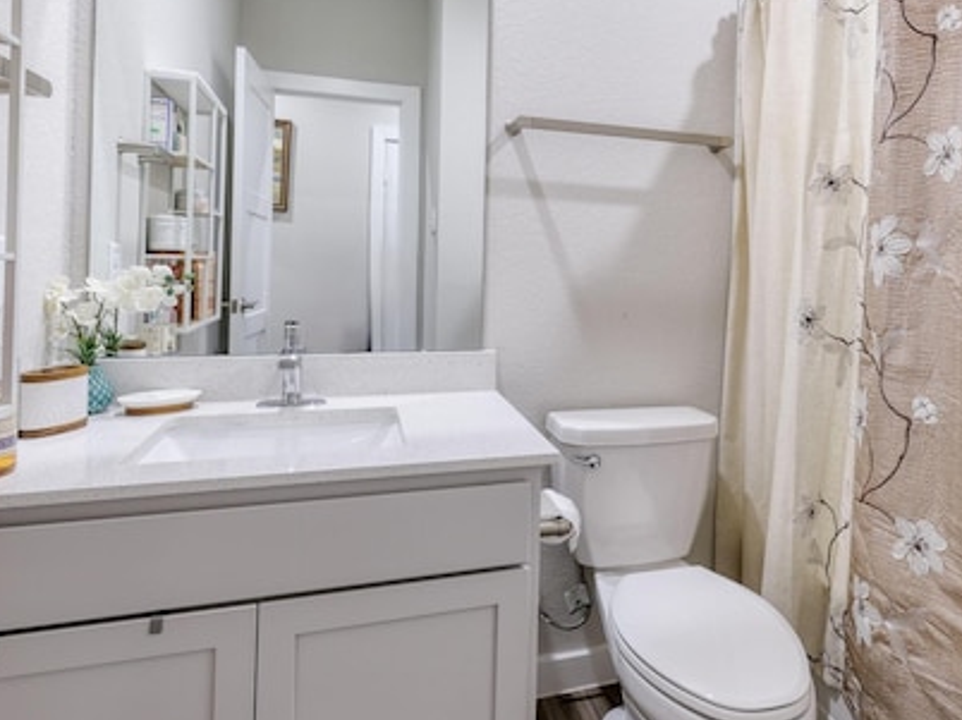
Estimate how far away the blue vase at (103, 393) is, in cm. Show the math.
Opposite edges: (99, 364), (98, 415)
True size ≈ 10.0 cm
Size in the image = √((99 - 98)² + (415 - 364)²) = 51 px
Focal length ≈ 670 px
Distance = focal length · true size / size in the image = 670 · 10.0 / 51 = 131.4 cm
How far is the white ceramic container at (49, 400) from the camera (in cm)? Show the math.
Opposite edges: (53, 365), (53, 434)
True size ≈ 12.1 cm
Size in the image = 434 - 365 = 69 px
Distance = focal length · true size / size in the image = 670 · 12.1 / 69 = 117.5 cm
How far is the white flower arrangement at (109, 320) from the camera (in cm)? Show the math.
Opposite edges: (44, 312), (183, 286)
True size ≈ 27.8 cm
Size in the image = √((183 - 44)² + (312 - 286)²) = 141 px
Distance = focal length · true size / size in the image = 670 · 27.8 / 141 = 132.1 cm
